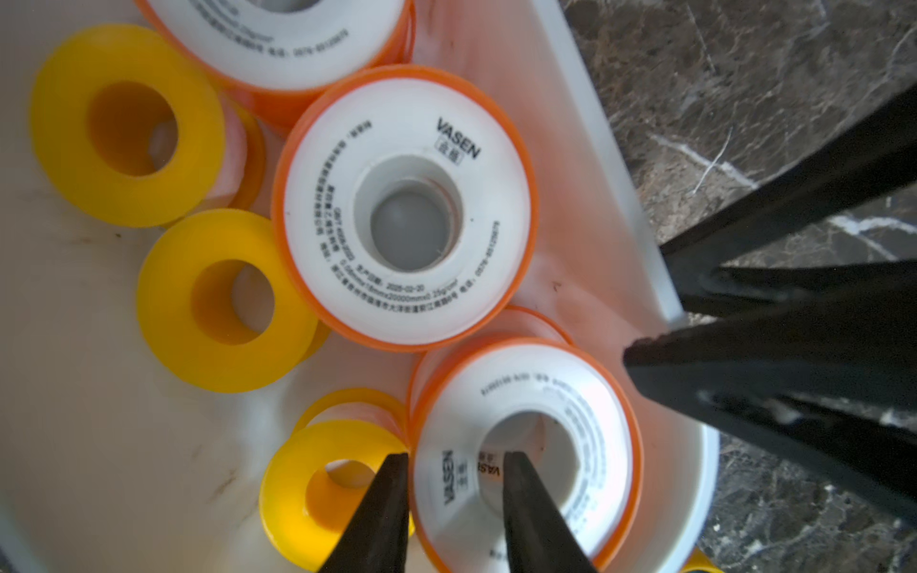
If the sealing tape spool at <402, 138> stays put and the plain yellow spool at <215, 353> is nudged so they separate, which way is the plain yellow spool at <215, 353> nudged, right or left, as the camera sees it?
left
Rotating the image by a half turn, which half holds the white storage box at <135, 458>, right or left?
right
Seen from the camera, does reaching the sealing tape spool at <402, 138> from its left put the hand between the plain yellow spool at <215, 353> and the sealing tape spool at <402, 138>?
yes
